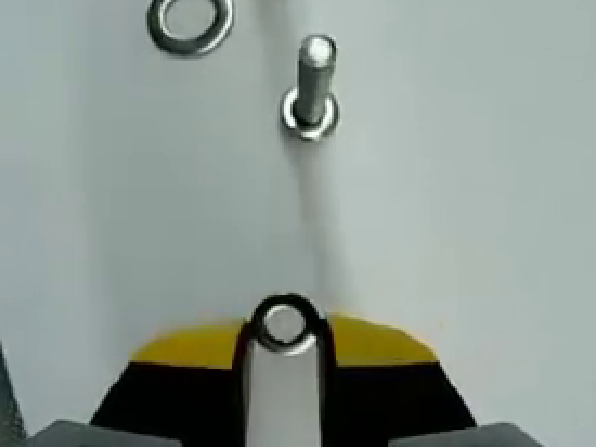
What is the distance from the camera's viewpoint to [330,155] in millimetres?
167

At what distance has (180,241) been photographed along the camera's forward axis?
16.5cm

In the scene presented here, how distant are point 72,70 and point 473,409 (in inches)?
8.43

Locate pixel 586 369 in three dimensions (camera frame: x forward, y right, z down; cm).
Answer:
(16.8, 12.6, 7.2)

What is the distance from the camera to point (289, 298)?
134 millimetres

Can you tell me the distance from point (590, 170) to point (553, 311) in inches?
2.41

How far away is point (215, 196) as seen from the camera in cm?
16.7

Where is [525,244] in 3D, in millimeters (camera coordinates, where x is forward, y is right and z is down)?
(168, 90, 12)

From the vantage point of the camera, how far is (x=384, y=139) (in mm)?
168

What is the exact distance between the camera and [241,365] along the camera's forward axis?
0.090 m

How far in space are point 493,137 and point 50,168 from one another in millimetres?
177

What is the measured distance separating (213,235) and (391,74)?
0.091m

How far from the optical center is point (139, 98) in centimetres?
16.7

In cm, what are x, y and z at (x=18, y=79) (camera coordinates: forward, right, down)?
(16.6, -12.2, -5.8)

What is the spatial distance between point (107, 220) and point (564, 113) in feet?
0.631

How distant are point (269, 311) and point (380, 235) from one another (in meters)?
0.055

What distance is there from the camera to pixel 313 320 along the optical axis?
131mm

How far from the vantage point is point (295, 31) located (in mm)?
169
